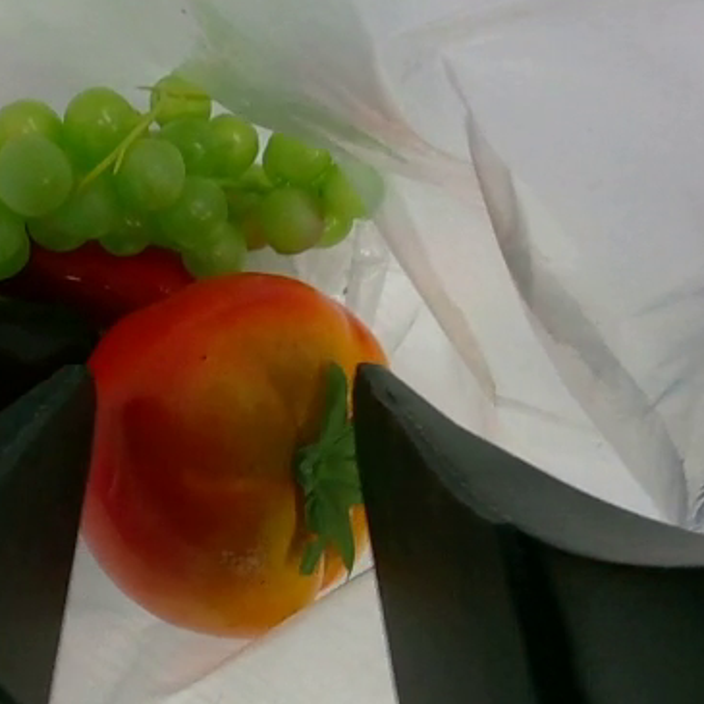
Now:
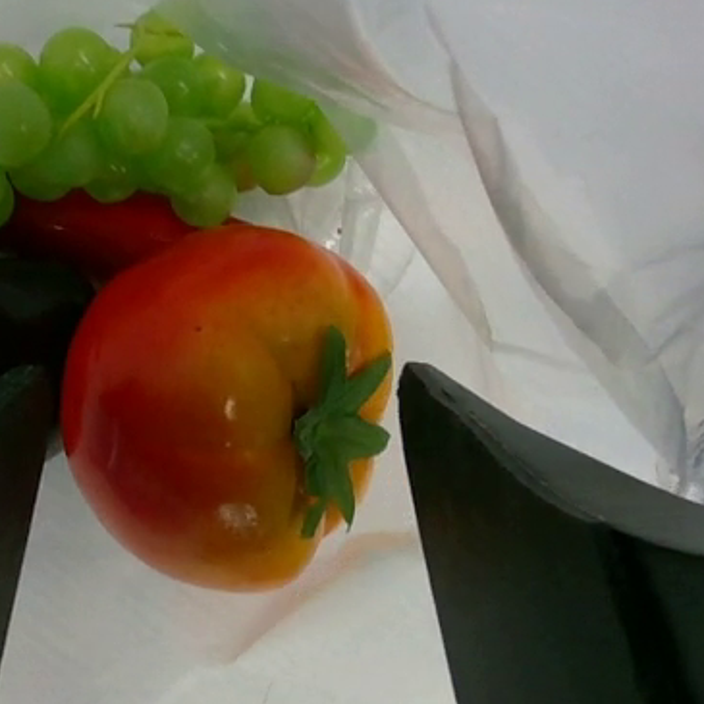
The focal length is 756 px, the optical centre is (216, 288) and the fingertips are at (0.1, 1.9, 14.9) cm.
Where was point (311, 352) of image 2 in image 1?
[313, 387]
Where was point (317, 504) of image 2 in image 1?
[316, 542]
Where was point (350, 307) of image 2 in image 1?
[351, 349]
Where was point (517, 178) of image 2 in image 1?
[526, 227]
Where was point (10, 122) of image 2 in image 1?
[34, 175]
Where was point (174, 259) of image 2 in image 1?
[183, 301]
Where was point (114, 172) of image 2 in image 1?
[129, 226]
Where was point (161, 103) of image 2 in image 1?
[178, 162]
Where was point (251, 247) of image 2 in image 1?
[258, 290]
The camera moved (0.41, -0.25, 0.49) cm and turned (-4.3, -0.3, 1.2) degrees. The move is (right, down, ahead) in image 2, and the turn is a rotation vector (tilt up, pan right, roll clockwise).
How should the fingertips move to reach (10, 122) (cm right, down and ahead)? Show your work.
Same point in image 1: (34, 175)
Lens distortion: small
With the camera's turn undone = (34, 175) rotated by (4.3, 0.3, -1.2) degrees = (33, 120)
Parallax in x = 33 - 10 = 23 px
Pixels from centre = 33 - 216 = -183 px
Depth = (focal length · move right - pixels from centre · move ahead) / parallax = (756 · 0.41 - (-183) · 0.49) / 23 = (309.96 - (-89.67)) / 23 = 399.63 / 23 = 17.4 cm
Right of the camera = (x - centre x) · depth / focal length = (10 - 216) · 17.4 / 756 = -4.7 cm
Down from the camera = (y - centre y) · depth / focal length = (122 - 288) · 17.4 / 756 = -3.8 cm
From the fingertips = (right, down, depth) - fingertips = (-4.7, -3.8, 17.4) - (0.1, 1.9, 14.9) = (-4.8, -5.7, 2.5) cm
Would the fingertips close on that exact spot? no
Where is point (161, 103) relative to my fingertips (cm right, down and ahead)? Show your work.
Same point in image 1: (178, 162)
Lens distortion: small
With the camera's turn undone = (178, 162) rotated by (4.3, 0.3, -1.2) degrees = (178, 104)
Parallax in x = 178 - 161 = 17 px
Pixels from centre = 178 - 216 = -38 px
Depth = (focal length · move right - pixels from centre · move ahead) / parallax = (756 · 0.41 - (-38) · 0.49) / 17 = (309.96 - (-18.62)) / 17 = 328.58 / 17 = 19.3 cm
Right of the camera = (x - centre x) · depth / focal length = (161 - 216) · 19.3 / 756 = -1.4 cm
Down from the camera = (y - centre y) · depth / focal length = (103 - 288) · 19.3 / 756 = -4.7 cm
From the fingertips = (right, down, depth) - fingertips = (-1.4, -4.7, 19.3) - (0.1, 1.9, 14.9) = (-1.5, -6.6, 4.4) cm
Would the fingertips close on that exact spot? no
